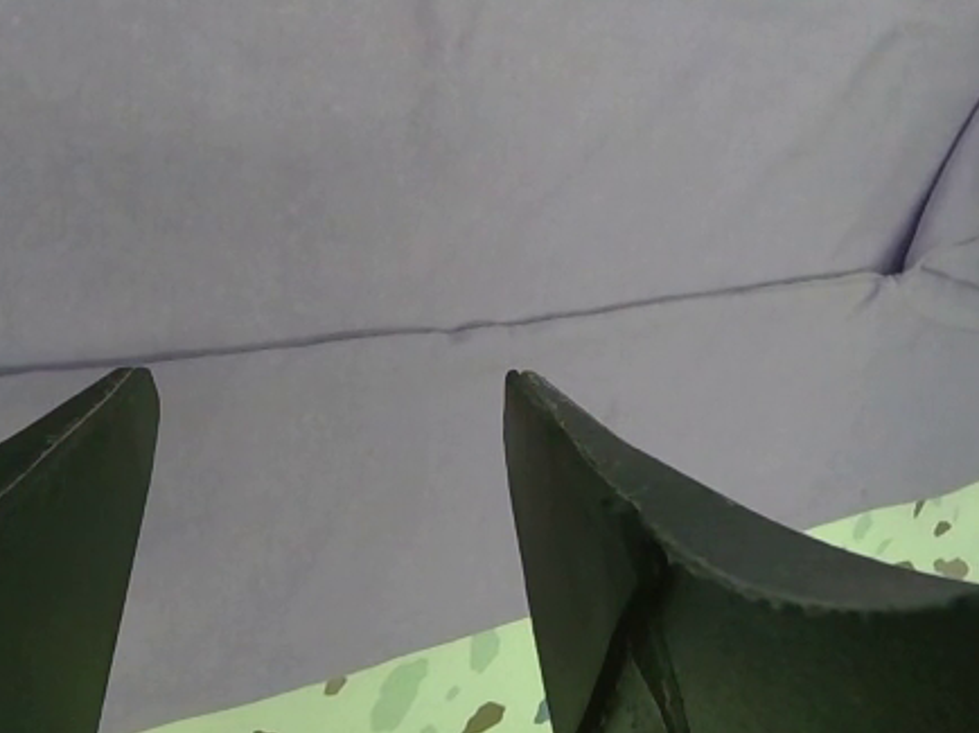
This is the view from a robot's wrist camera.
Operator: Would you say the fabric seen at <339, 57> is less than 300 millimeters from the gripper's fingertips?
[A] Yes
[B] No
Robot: [A]
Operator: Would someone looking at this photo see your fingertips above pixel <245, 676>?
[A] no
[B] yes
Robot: [B]
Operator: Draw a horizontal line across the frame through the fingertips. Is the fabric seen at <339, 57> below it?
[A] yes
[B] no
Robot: [B]
